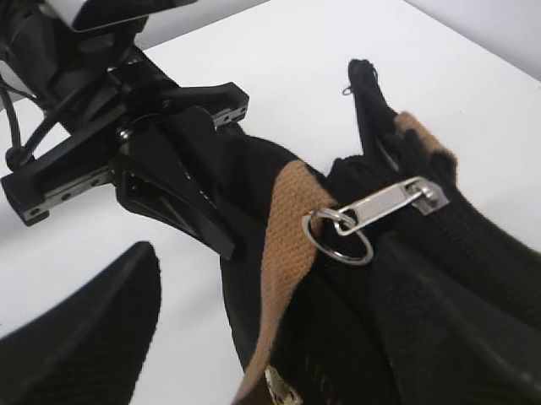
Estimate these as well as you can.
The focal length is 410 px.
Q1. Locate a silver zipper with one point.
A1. (x=385, y=205)

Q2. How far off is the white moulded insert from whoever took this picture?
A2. This photo doesn't show any white moulded insert.

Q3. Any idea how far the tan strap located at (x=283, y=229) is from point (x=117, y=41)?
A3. About 14.8 centimeters, straight-line.

